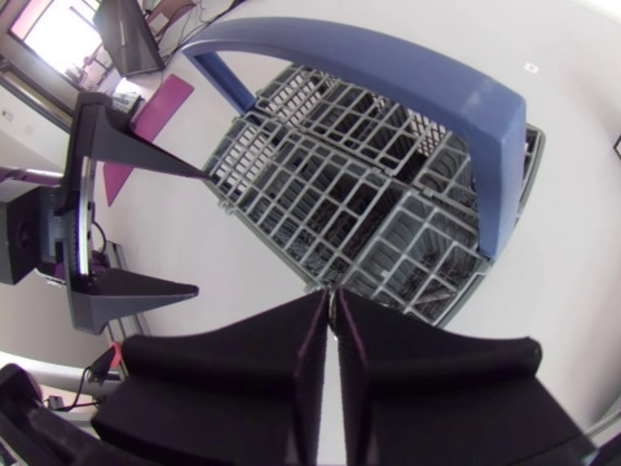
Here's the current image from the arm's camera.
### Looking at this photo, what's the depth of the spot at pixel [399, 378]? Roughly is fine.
Looking through the camera, the spot at pixel [399, 378] is about 4 cm away.

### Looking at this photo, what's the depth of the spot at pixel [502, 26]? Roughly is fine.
Looking through the camera, the spot at pixel [502, 26] is about 28 cm away.

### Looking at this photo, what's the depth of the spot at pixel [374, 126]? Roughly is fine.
Looking through the camera, the spot at pixel [374, 126] is about 18 cm away.

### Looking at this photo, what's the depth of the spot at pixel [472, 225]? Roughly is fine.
Looking through the camera, the spot at pixel [472, 225] is about 13 cm away.

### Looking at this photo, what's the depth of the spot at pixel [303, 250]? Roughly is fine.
Looking through the camera, the spot at pixel [303, 250] is about 17 cm away.

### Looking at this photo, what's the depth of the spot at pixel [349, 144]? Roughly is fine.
Looking through the camera, the spot at pixel [349, 144] is about 18 cm away.

